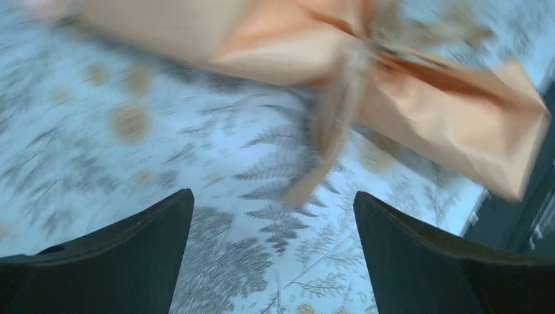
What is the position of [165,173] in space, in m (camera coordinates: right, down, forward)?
(-0.107, 0.013, 0.265)

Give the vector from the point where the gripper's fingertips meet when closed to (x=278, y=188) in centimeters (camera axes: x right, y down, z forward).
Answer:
(0.2, 0.9, 12.2)

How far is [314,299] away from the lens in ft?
0.903

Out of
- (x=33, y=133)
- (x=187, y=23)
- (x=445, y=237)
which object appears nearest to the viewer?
(x=445, y=237)

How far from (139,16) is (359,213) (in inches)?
8.11

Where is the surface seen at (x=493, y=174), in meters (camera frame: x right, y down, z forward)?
(0.163, 0.011, 0.211)

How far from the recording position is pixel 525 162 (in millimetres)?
212

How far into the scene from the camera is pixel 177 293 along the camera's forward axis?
269 mm

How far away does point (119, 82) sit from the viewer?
26.1cm

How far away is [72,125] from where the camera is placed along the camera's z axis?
0.260 metres

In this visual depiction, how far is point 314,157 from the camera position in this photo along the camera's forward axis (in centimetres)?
27.2

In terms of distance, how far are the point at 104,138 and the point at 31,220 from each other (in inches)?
4.04

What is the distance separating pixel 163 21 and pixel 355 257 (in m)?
0.264

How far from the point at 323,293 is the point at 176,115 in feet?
0.733

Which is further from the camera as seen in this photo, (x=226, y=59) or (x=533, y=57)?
(x=533, y=57)

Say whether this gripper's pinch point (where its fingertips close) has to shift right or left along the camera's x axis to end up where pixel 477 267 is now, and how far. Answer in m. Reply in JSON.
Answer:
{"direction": "right", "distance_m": 0.044}

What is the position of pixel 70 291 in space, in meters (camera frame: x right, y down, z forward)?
(-0.046, 0.029, 0.061)

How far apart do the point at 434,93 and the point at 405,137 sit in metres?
0.039

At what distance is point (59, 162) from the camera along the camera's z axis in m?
0.260

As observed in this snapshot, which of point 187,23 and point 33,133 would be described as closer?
point 187,23

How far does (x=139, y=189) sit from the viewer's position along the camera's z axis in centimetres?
26.4

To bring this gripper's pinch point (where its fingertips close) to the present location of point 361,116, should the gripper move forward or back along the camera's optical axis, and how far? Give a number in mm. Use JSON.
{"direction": "forward", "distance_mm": 81}

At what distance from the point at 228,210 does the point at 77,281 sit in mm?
207

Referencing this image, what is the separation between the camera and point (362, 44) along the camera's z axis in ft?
0.723

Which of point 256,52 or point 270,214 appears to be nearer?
point 256,52

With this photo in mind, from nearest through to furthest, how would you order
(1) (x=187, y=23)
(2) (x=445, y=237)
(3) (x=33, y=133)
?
(2) (x=445, y=237)
(1) (x=187, y=23)
(3) (x=33, y=133)

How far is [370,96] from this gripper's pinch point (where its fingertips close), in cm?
11.5
